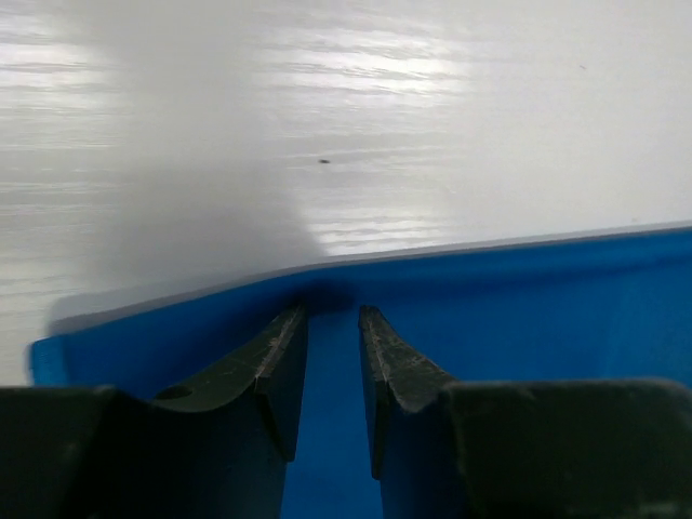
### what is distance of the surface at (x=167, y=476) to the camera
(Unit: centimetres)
4.6 centimetres

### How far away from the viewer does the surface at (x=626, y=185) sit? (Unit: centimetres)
18.7 centimetres

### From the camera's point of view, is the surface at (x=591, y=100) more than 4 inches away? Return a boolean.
true

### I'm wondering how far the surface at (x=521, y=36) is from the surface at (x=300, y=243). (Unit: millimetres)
101 millimetres

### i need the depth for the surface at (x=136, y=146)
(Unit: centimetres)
11.3 centimetres

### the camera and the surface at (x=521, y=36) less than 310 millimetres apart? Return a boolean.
true

